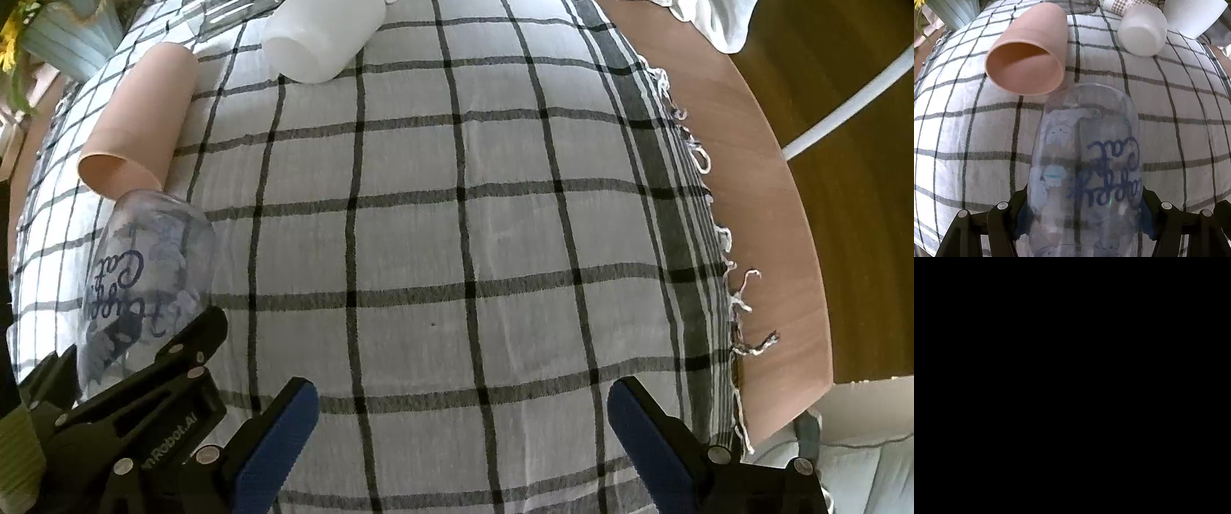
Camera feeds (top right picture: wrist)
The white cup at [1142, 31] — depth, in cm? A rough figure will do. Tell me briefly.
=> About 14 cm from the camera.
the depth at the checked cloth at [1196, 123], in cm? A rough figure will do. Tell me briefly.
=> Around 14 cm.
pixel [998, 190] vs pixel [1132, 63], which is further away
Tell me briefly.
=> Pixel [1132, 63] lies farther out.
Can you measure the white cup at [1142, 31] to pixel [1132, 63], in cm? A rough figure will do. Tell me briefly.
=> Roughly 5 cm.
the depth at pixel [1081, 53], in cm? A rough figure will do. Tell me briefly.
=> Estimated at 18 cm.
Say how far pixel [1070, 73] is from the checked cloth at [1196, 123]. [cm] A rough figure will do. Tell me briefly.
=> Estimated: 17 cm.
Can you tell me whether pixel [1070, 73] or pixel [1140, 222] is closer to the camera? Tell me briefly.
=> That would be pixel [1140, 222].
What is the depth value of pixel [1007, 122], in cm? A rough figure will do. Tell me briefly.
=> Pixel [1007, 122] sits about 14 cm away.
